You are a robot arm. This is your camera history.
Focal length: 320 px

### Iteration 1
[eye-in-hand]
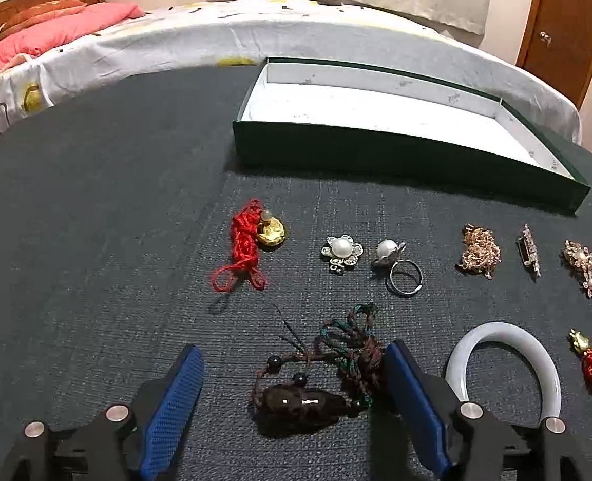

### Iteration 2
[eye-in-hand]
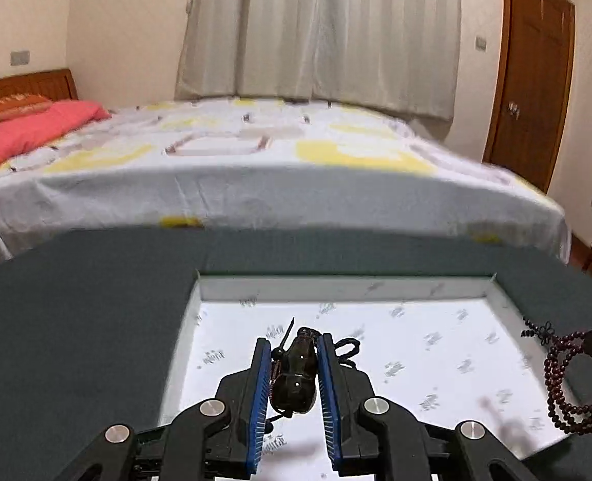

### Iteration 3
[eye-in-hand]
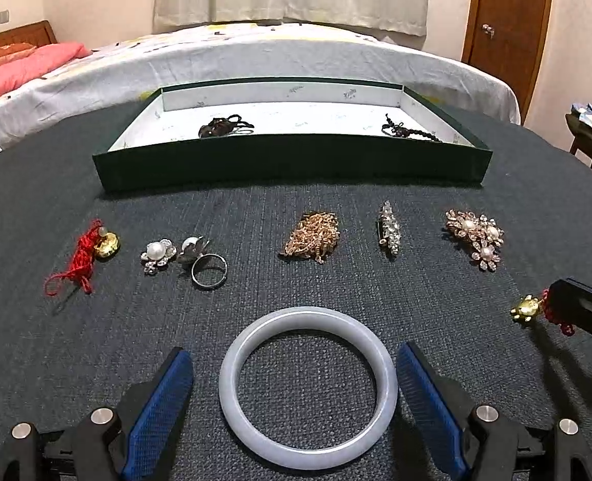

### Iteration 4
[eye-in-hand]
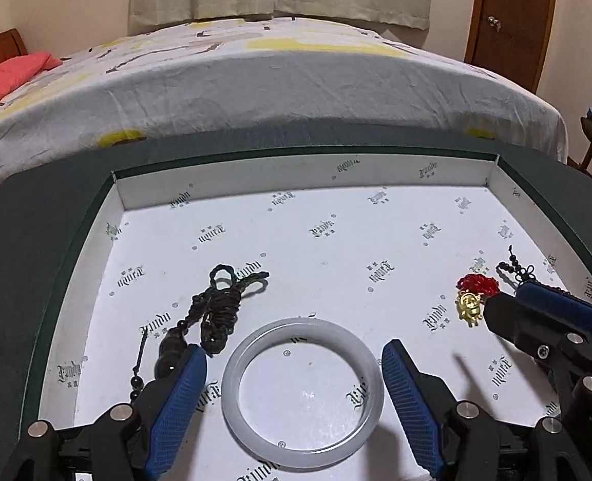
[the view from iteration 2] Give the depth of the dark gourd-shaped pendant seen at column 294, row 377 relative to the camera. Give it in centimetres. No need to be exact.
~11 centimeters
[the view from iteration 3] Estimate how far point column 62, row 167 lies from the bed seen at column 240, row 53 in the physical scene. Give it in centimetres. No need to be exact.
~42 centimeters
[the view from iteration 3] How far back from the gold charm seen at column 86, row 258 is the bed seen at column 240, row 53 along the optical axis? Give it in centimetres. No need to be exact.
~39 centimeters
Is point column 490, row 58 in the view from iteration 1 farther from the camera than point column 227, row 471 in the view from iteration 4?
yes
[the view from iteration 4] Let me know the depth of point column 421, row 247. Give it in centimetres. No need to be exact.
~20 centimeters
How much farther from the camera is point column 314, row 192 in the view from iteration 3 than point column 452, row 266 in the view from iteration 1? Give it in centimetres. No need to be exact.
6 centimeters
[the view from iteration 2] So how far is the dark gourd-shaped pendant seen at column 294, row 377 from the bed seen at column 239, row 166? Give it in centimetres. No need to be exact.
~44 centimeters
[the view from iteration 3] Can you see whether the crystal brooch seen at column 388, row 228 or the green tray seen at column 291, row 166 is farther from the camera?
the green tray
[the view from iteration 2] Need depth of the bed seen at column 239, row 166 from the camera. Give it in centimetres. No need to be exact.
~50 centimeters
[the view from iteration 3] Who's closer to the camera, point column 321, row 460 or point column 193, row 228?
point column 321, row 460
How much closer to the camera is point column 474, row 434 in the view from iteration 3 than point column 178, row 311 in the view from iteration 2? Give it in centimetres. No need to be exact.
24 centimeters
